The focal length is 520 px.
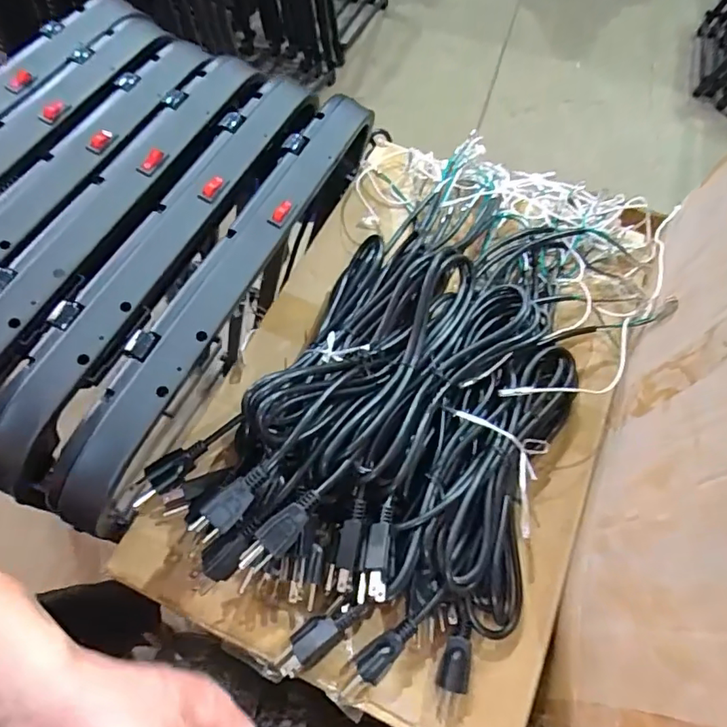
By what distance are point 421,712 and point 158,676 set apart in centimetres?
18.9

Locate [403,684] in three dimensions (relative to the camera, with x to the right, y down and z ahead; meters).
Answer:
(0.030, 0.242, 0.394)

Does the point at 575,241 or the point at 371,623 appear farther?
the point at 575,241

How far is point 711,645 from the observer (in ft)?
0.844

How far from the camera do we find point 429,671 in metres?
0.398

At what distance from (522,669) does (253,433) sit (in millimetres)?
277

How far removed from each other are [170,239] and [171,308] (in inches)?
2.92

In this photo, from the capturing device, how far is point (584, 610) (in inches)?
15.26

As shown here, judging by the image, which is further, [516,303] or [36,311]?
[516,303]

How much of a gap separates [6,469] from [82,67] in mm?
417

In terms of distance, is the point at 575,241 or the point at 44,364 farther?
the point at 575,241

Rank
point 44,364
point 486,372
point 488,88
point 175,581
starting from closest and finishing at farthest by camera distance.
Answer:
point 44,364
point 175,581
point 486,372
point 488,88

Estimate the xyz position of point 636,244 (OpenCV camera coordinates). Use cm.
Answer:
(29.5, -12.8, 56.5)

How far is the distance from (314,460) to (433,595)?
14.0 cm

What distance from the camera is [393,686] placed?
1.285 ft

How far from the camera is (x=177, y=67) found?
53.1cm

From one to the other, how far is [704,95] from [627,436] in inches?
85.91

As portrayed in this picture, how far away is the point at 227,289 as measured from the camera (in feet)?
1.372

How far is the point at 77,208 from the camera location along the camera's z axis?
0.448 metres

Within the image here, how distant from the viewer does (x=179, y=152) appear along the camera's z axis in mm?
483

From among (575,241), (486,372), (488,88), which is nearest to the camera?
(486,372)

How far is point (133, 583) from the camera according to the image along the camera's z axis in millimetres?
412

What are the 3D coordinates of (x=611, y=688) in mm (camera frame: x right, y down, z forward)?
(157, 205, 331)
